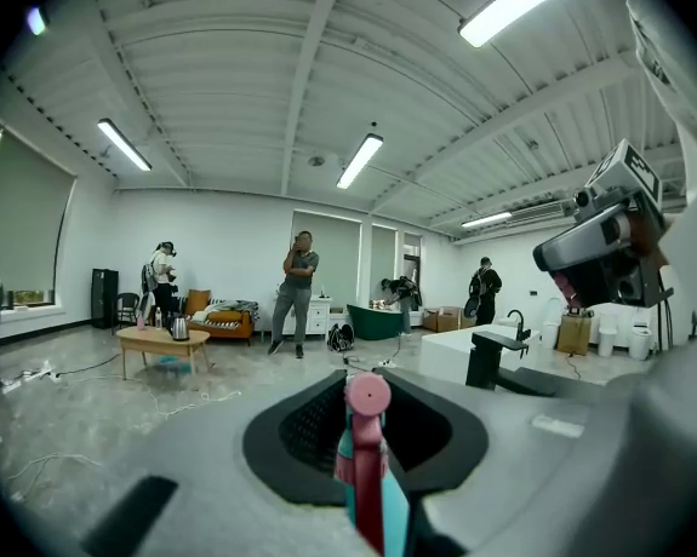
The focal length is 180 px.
Tell me how far into the scene the surface at [446, 308] sits, measured from the camera. [metres] Reply in plain English.
I'd estimate 3.96 m.
How far does the camera sit from the surface at [501, 252] in metres? Reply in plain English.
Close to 4.00 m.
For my depth test, please say which of the surface at [269, 332] and the surface at [434, 233] is the farther object. Reply in plain English.
The surface at [434, 233] lies farther out.
What is the true 3D distance from the surface at [501, 252] to the surface at [238, 270] in metres? Reply in plain English.
Close to 6.18 m.
Any idea how far the surface at [434, 233] is from the surface at [424, 331] in metres? Reply in plain English.
2.82 m or so.
what is distance of the surface at [424, 331] to the camera
[metres] Reply in plain English.
4.21 m, roughly.
Judge whether the surface at [238, 270] lies more than 1.6 m away from the camera.
Yes.
i need the depth for the surface at [286, 237]
[metres] Reply in plain English.
Around 3.48 m.
